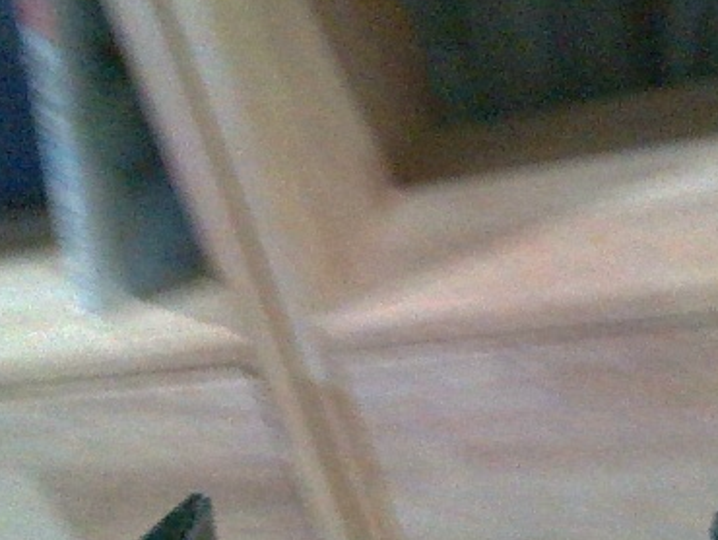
(1) Is it the case that point (216, 142) is closer to the camera than point (61, 309)? (Y/N)
Solution: Y
(2) Is it the case that point (160, 127) is closer to the camera than point (408, 202)? (Y/N)
Solution: Y
(3) I'd like to know which is nearer the camera: point (406, 507) or point (550, 362).
Solution: point (550, 362)
(4) Say how far point (408, 202) is from point (406, 507). Answer in centimeters. Number only.
Solution: 18.7
(5) In this picture, how far from the camera is point (501, 455) (centimeters)? Number only.
Solution: 35.4
(6) Measure the straight-line distance from point (160, 127) to point (550, 362). Answer in centimeters. Number only.
Solution: 18.6
